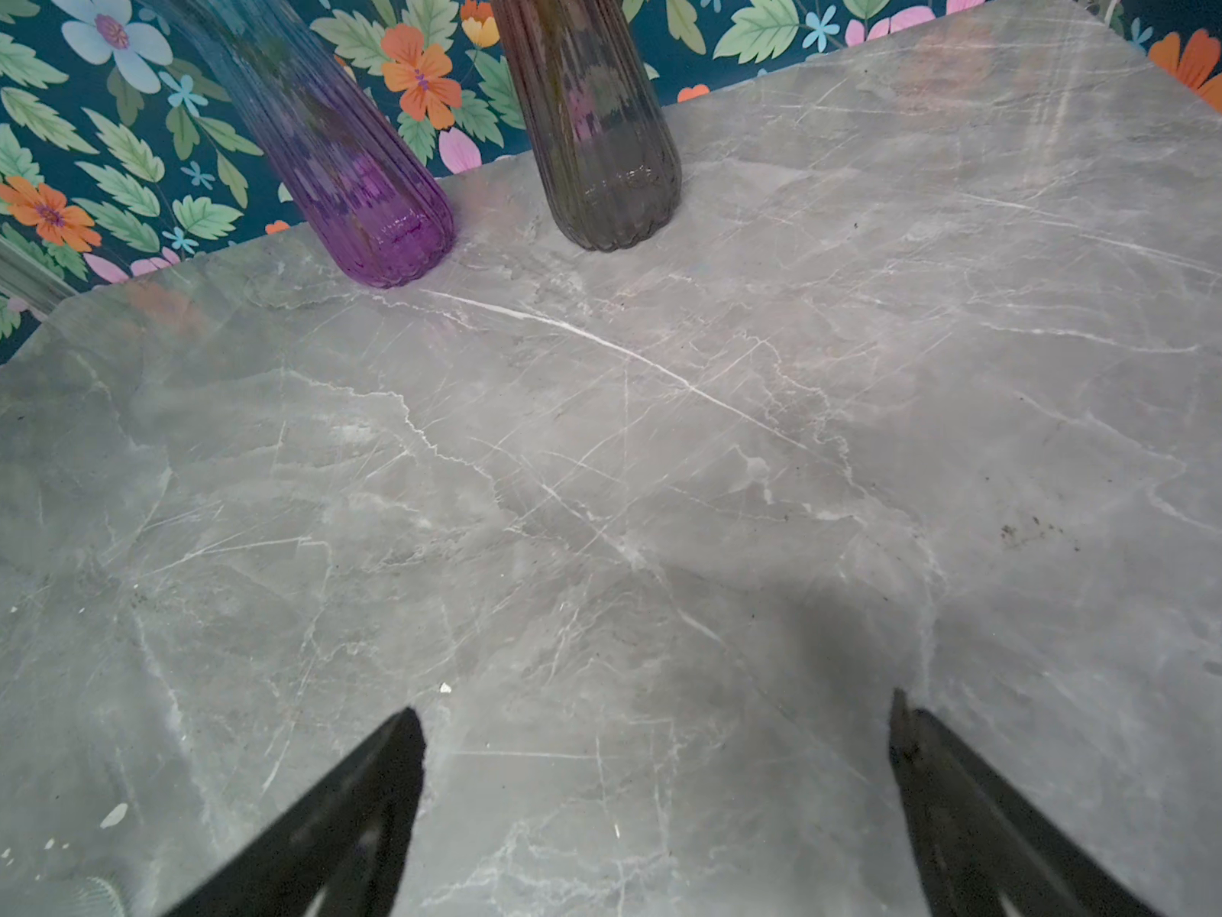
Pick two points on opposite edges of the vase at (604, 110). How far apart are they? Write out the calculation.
Actual size ≈ 8.6 cm
Opposite edges: (529, 132), (655, 96)
Size in pixels = √((655 − 529)² + (132 − 96)²) = 131 px
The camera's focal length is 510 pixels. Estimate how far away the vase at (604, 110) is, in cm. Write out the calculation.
Depth = focal length × actual size ÷ size in pixels = 510 × 8.6 ÷ 131 = 33.5 cm
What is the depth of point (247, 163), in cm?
56.0
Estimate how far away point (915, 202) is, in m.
0.33
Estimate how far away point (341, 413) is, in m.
0.37
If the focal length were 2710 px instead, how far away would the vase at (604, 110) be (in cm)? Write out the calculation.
Depth = focal length × actual size ÷ size in pixels = 2710 × 8.6 ÷ 131 = 177.9 cm
